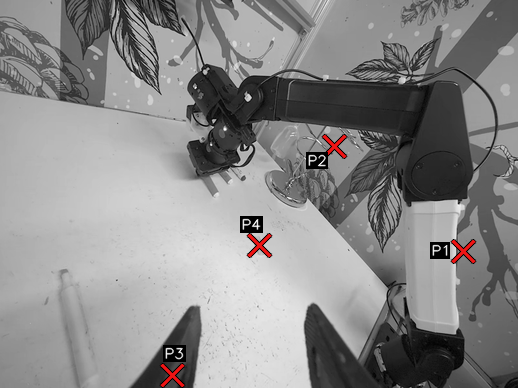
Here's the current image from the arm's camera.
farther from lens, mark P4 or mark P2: mark P2
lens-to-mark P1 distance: 57 centimeters
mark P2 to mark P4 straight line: 46 centimeters
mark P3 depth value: 6 centimeters
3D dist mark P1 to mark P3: 74 centimeters
